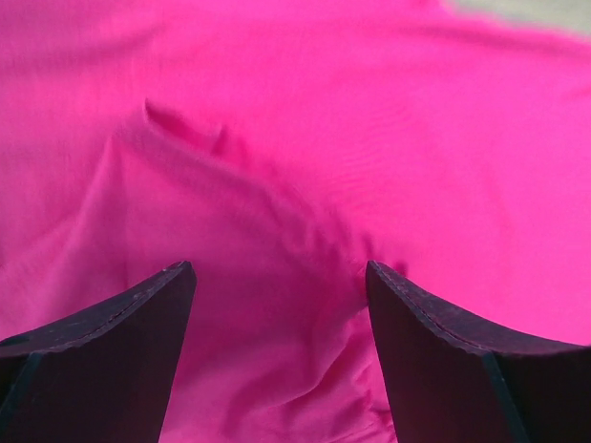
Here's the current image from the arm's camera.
How far from the camera would you say the surface at (547,28) is (inches)? Number only.
7
So is the surface at (73,289) further from the camera than 4.1 inches, would you say?
yep
Find the depth of the surface at (71,143). Report lengths in inches. Number only.
6
